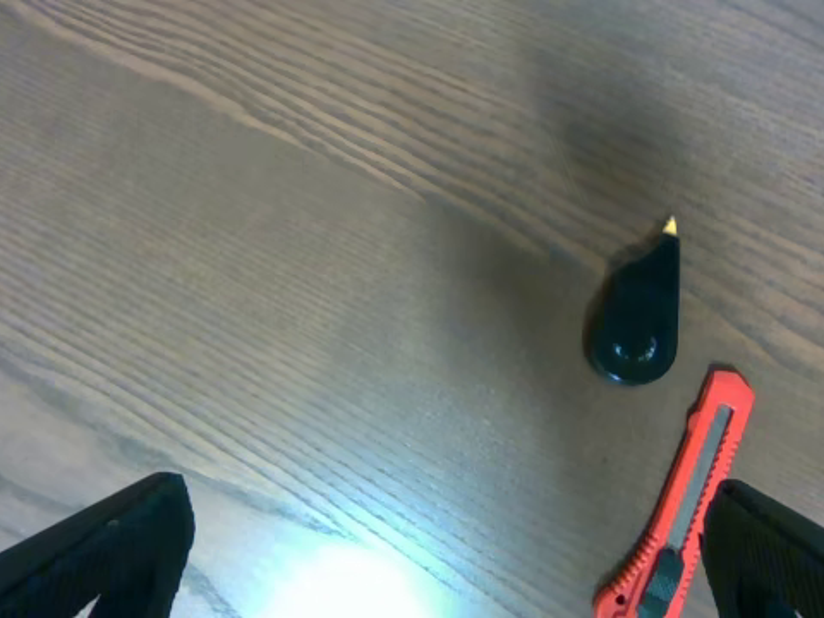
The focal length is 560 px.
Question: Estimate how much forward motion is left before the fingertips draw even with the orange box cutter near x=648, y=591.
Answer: Roughly 114 mm.

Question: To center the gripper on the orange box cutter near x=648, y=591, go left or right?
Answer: Right.

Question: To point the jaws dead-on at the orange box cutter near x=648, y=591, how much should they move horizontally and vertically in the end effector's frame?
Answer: 102 mm to the right, then 173 mm down.

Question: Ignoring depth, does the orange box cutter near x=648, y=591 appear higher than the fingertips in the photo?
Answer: No.

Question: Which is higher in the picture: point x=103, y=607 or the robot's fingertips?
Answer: The robot's fingertips.

